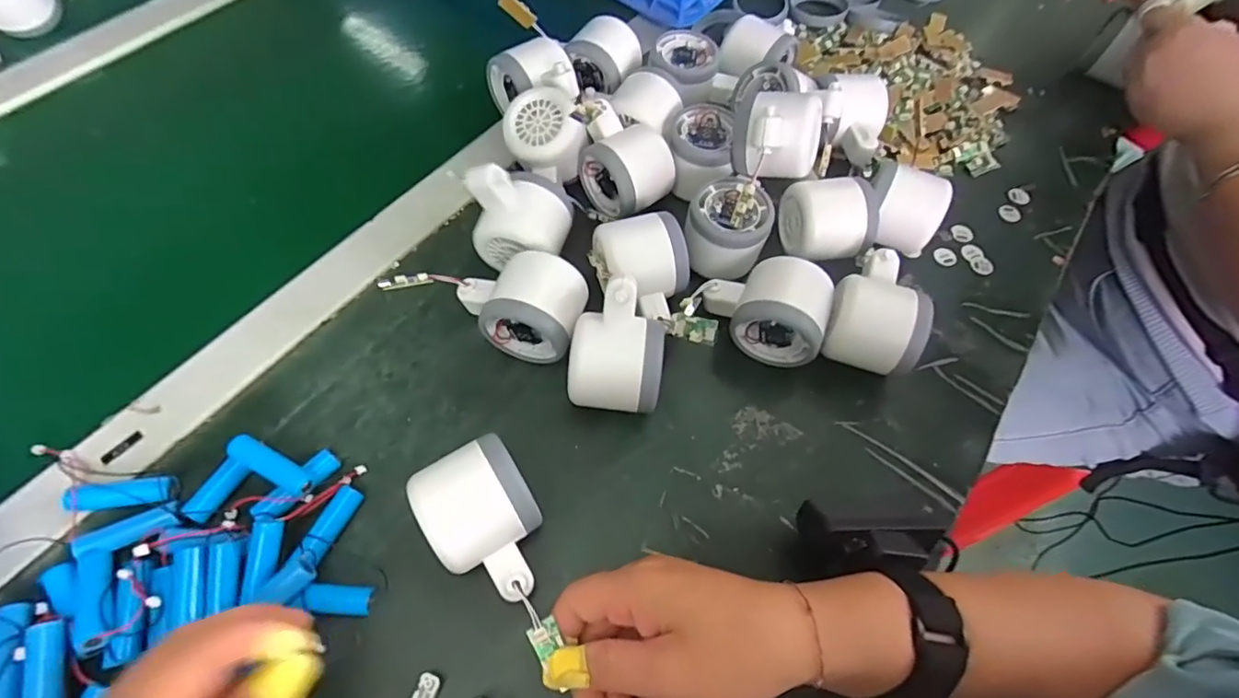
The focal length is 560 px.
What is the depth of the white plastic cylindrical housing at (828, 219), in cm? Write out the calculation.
Edges: (777, 218), (878, 218)
Actual size: about 7.4 cm
Size in pixels = 878 - 777 = 101 px
Distance from the camera = focal length * actual size / size in pixels = 560 * 7.4 / 101 = 41.0 cm
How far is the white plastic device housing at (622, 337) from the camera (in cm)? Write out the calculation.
Edges: (617, 274), (617, 411)
Actual size: about 8.5 cm
Size in pixels = 411 - 274 = 137 px
Distance from the camera = focal length * actual size / size in pixels = 560 * 8.5 / 137 = 34.7 cm
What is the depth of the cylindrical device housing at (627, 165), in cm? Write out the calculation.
Edges: (584, 191), (671, 151)
Actual size: about 7.4 cm
Size in pixels = sqrt((671 - 584)^2 + (191 - 151)^2) = 96 px
Distance from the camera = focal length * actual size / size in pixels = 560 * 7.4 / 96 = 43.2 cm
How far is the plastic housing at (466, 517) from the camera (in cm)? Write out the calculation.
Edges: (444, 456), (522, 598)
Actual size: about 8.8 cm
Size in pixels = sqrt((522 - 444)^2 + (598 - 456)^2) = 162 px
Distance from the camera = focal length * actual size / size in pixels = 560 * 8.8 / 162 = 30.4 cm
